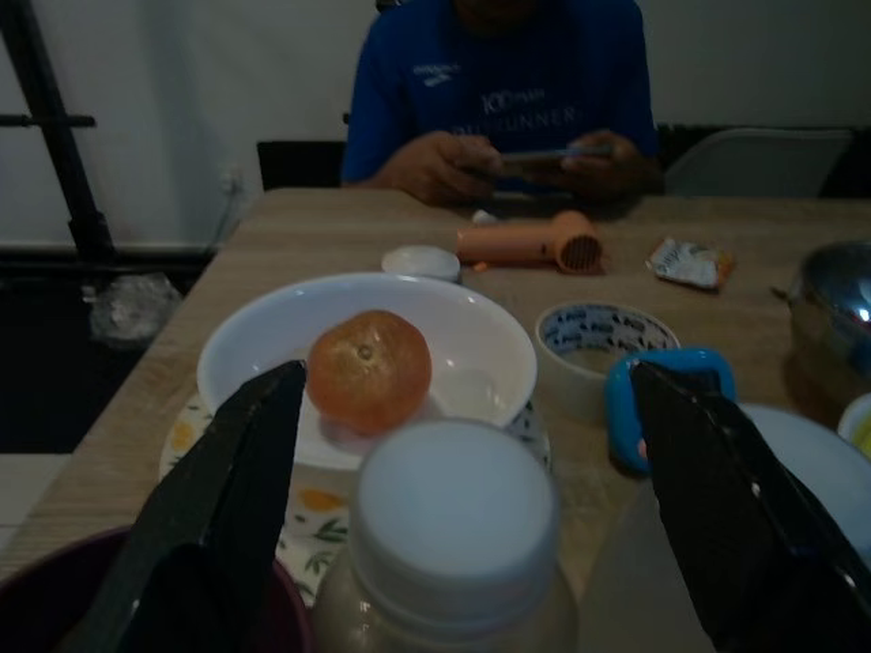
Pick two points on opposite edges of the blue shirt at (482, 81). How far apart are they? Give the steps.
Physical size ≈ 41.8 cm
Edges: (354, 93), (646, 67)
Size in the image = √((646 − 354)² + (93 − 67)²) = 293 px
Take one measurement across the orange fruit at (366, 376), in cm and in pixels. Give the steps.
Physical size ≈ 6.1 cm
Edges: (310, 399), (429, 351)
Size in the image = √((429 − 310)² + (399 − 351)²) = 128 px
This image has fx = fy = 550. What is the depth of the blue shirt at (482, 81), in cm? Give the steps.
Depth = focal length × physical size / size in the image = 550 × 41.8 / 293 = 78.5 cm
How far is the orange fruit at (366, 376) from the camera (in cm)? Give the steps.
Depth = focal length × physical size / size in the image = 550 × 6.1 / 128 = 26.2 cm
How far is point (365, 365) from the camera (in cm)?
25.1
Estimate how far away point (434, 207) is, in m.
0.613
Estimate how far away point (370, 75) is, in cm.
79.0
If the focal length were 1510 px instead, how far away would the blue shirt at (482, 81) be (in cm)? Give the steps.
Depth = focal length × physical size / size in the image = 1510 × 41.8 / 293 = 215.4 cm
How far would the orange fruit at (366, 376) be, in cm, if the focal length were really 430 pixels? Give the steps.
Depth = focal length × physical size / size in the image = 430 × 6.1 / 128 = 20.5 cm
